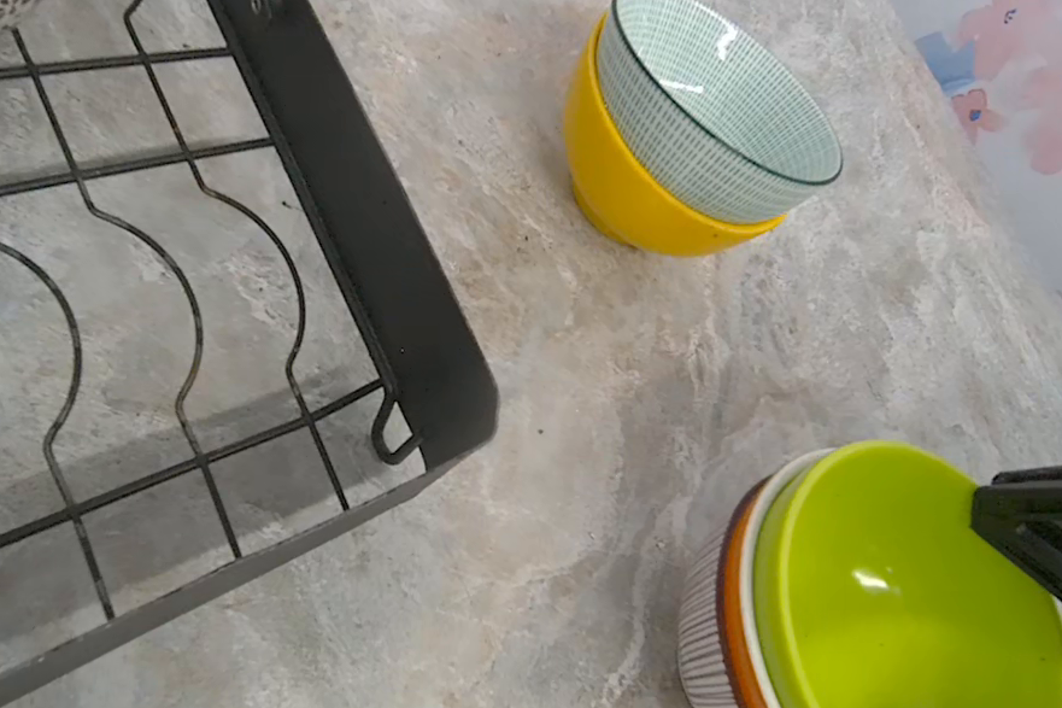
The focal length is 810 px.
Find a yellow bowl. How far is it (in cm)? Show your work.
Pixel: (627, 205)
Edges: (570, 89), (716, 251)
Size in the image = √((716 − 570)² + (251 − 89)²) = 218 px
Physical size ≈ 8.5 cm
Depth = focal length × physical size ÷ size in the image = 810 × 8.5 ÷ 218 = 31.6 cm
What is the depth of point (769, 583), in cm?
23.6
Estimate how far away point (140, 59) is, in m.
0.278
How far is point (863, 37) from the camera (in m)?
0.546
